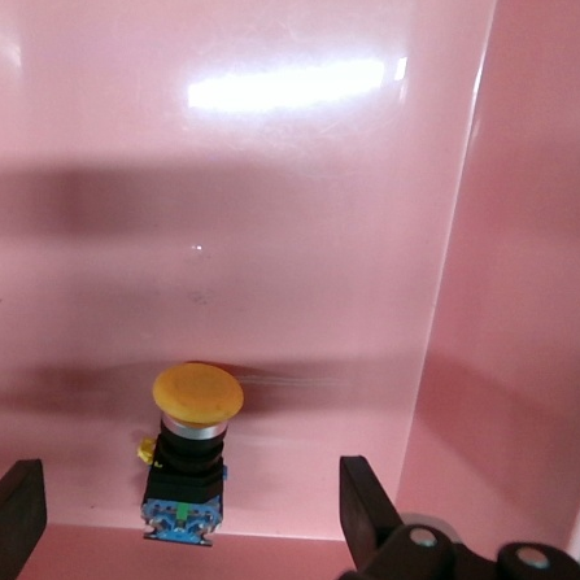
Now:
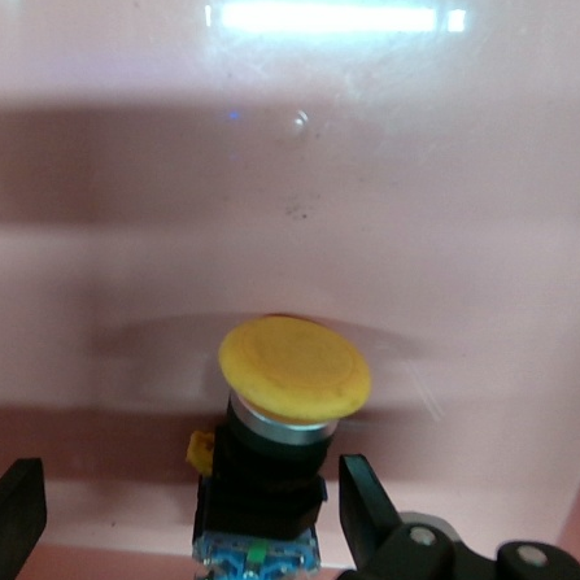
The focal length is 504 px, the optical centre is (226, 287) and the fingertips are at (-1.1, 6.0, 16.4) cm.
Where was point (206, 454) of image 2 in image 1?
[150, 451]
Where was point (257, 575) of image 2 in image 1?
[183, 529]
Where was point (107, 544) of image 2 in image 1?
[89, 522]
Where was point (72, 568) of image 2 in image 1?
[65, 539]
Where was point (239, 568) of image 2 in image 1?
[172, 525]
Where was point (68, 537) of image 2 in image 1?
[62, 517]
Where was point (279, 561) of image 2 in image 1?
[197, 518]
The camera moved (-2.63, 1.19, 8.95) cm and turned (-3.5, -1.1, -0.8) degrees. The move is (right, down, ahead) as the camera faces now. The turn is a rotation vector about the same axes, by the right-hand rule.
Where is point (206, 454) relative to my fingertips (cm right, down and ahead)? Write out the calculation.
Match in image 1: (150, 451)
Lens distortion: small
Without the rotation = (150, 451) rotated by (3.5, 1.1, 0.8) degrees = (159, 416)
Disparity in x = 159 − 206 = -47 px
Pixels from centre = 159 − 226 = -67 px
Depth = (focal length × move right − pixels from centre × move ahead) ÷ disparity = (504 × (-2.63) − (-67) × 8.95) ÷ (-47) = (-1325.52 − (-599.65)) ÷ (-47) = -725.87 ÷ (-47) = 15.4 cm
Right of the camera = (x − centre x) × depth ÷ focal length = (206 − 226) × 15.4 ÷ 504 = -0.6 cm
Down from the camera = (y − centre y) × depth ÷ focal length = (454 − 287) × 15.4 ÷ 504 = 5.1 cm
Offset = (right, down, depth) − fingertips = (-0.6, 5.1, 15.4) − (-1.1, 6.0, 16.4) = (0.5, -0.9, -1.0) cm
Between the fingers? yes
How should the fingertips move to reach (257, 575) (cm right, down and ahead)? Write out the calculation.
Match in image 1: (183, 529)
Lens distortion: small
Without the rotation = (183, 529) rotated by (3.5, 1.1, 0.8) degrees = (191, 491)
Disparity in y = 491 − 575 = -84 px
Pixels from centre = 491 − 287 = 204 px
Depth = (focal length × move down − pixels from centre × move ahead) ÷ disparity = (504 × 1.19 − 204 × 8.95) ÷ (-84) = (599.76 − 1825.8) ÷ (-84) = -1226.04 ÷ (-84) = 14.6 cm
Right of the camera = (x − centre x) × depth ÷ focal length = (257 − 226) × 14.6 ÷ 504 = 0.9 cm
Down from the camera = (y − centre y) × depth ÷ focal length = (575 − 287) × 14.6 ÷ 504 = 8.3 cm
Offset = (right, down, depth) − fingertips = (0.9, 8.3, 14.6) − (-1.1, 6.0, 16.4) = (2.0, 2.3, -1.8) cm
Between the fingers? no
